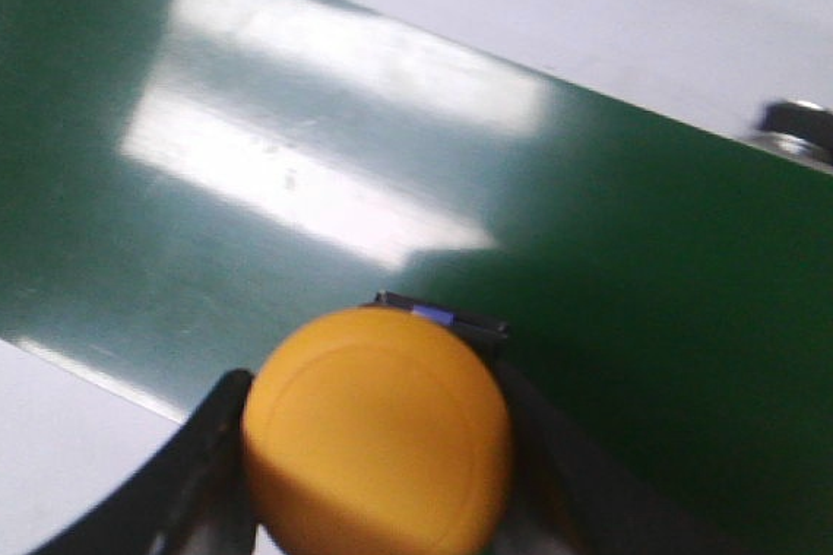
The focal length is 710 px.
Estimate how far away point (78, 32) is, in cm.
24.8
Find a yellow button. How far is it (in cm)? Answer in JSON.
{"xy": [377, 422], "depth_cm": 9.3}
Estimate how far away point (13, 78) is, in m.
0.252
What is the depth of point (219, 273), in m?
0.238
